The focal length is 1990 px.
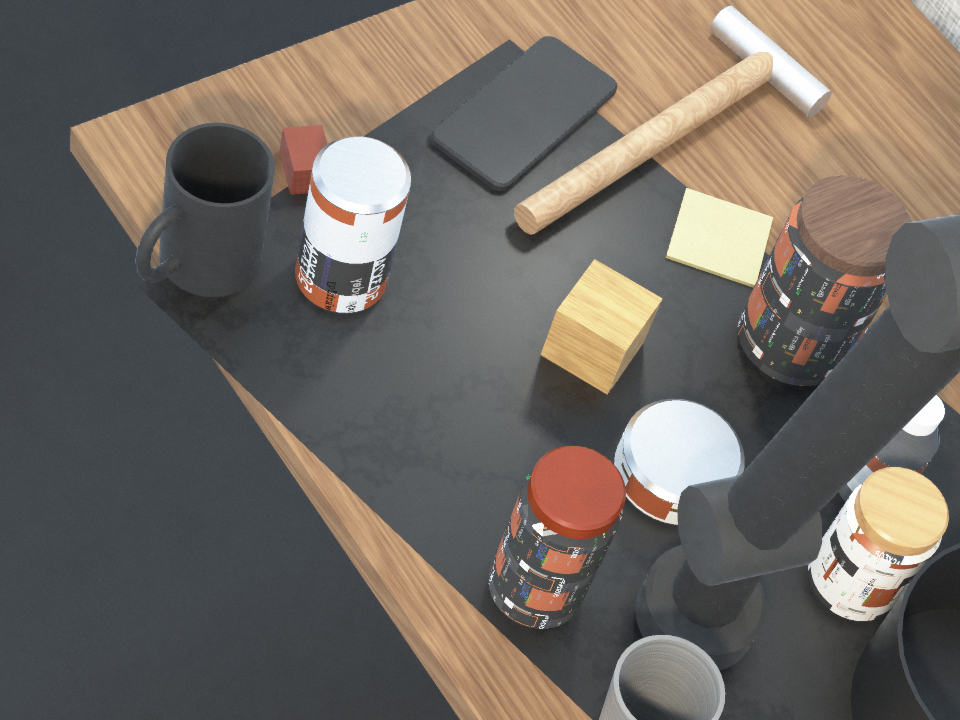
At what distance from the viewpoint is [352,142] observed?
133.0 centimetres

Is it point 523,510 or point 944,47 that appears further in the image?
point 944,47

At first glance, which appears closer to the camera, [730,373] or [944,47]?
[730,373]

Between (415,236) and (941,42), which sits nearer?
(415,236)

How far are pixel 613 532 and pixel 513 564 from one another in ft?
0.242

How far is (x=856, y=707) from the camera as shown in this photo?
128.7 cm

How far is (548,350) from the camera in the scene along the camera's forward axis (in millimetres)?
1403

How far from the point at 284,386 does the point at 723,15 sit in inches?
19.88

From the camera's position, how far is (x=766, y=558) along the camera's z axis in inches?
46.68

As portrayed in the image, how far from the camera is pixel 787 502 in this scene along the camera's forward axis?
1120mm

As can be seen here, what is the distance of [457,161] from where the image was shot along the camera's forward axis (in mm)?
1494

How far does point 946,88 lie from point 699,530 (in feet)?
1.973

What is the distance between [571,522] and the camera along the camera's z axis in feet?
3.870

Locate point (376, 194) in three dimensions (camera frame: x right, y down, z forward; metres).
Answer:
(-0.068, -0.109, 1.309)

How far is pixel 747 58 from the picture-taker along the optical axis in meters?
1.583

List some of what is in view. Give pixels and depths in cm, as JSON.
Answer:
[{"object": "jar", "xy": [878, 543], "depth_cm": 125.7}]

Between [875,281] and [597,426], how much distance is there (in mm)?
215

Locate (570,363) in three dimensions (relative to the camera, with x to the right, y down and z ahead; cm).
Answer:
(6.4, 0.2, 140.0)
